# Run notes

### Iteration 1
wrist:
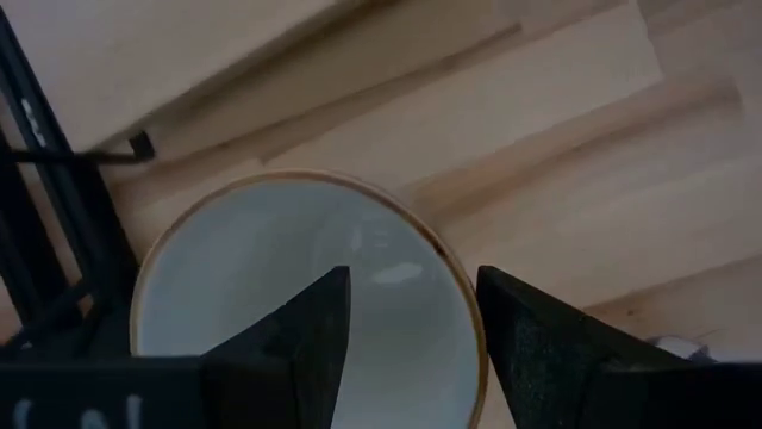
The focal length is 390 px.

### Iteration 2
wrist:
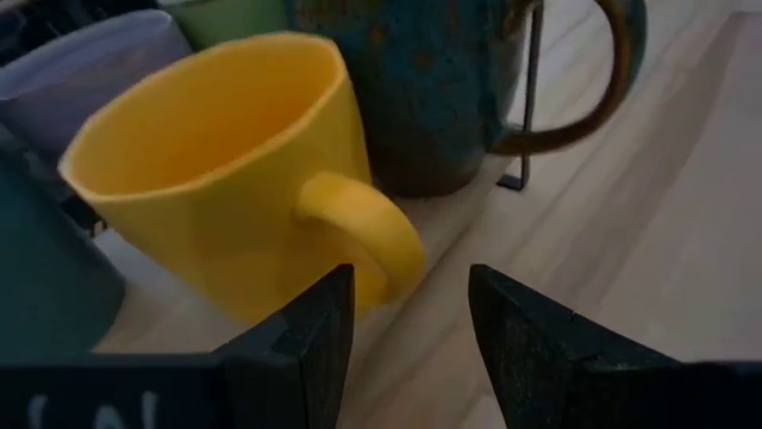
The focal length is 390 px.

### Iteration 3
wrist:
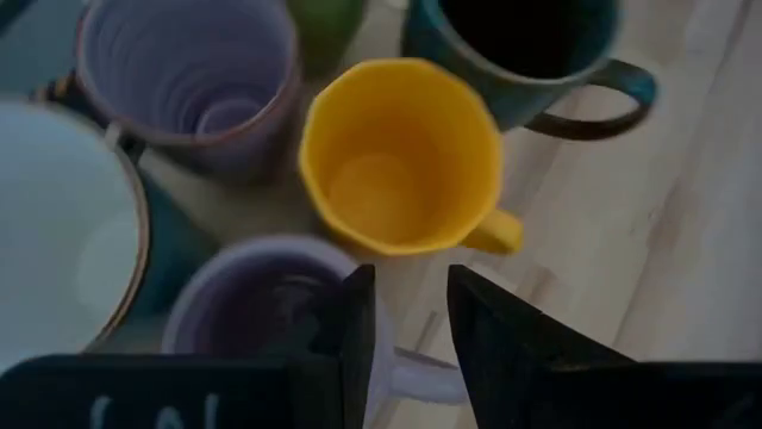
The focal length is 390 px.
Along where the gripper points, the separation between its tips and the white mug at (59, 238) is 9 millimeters.
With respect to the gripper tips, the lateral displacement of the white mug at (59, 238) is 108 millimeters left.
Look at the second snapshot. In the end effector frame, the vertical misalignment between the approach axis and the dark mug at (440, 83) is 53 millimeters up.
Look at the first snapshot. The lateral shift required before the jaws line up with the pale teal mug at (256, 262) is 55 millimeters left.
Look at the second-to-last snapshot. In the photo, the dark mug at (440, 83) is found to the right of the gripper.
